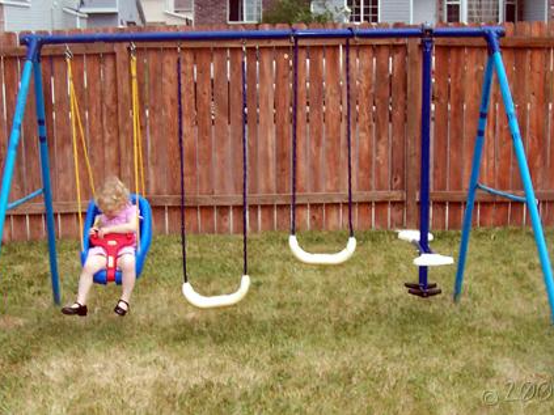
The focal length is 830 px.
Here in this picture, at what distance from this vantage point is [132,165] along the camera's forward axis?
7778 mm

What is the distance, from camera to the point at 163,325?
527 centimetres

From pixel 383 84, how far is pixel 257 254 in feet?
6.59

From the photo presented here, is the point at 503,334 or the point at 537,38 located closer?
the point at 503,334

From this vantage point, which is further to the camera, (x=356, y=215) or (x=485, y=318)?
(x=356, y=215)

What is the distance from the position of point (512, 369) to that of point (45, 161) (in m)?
3.07

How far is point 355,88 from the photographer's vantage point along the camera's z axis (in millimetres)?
7699

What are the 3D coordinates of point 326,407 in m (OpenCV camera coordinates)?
(0.23, 0.93, 3.83)

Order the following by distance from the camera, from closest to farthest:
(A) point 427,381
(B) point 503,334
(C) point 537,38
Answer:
1. (A) point 427,381
2. (B) point 503,334
3. (C) point 537,38

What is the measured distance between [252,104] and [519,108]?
254 centimetres

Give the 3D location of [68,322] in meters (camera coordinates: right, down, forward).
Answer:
(-1.33, 0.74, 5.38)

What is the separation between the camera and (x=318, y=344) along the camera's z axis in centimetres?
477

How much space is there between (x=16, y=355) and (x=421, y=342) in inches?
90.4

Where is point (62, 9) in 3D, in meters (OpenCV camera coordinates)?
(-5.88, -5.42, 23.02)

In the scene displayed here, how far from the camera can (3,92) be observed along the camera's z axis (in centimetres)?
780

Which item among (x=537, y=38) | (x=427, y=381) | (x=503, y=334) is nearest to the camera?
(x=427, y=381)

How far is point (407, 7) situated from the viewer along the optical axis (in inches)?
872

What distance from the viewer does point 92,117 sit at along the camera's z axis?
777 centimetres

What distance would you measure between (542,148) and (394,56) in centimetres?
169

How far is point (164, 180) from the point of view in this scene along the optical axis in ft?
25.7

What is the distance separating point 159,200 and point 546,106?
12.4 feet

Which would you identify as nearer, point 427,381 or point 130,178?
point 427,381

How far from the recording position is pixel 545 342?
474 centimetres
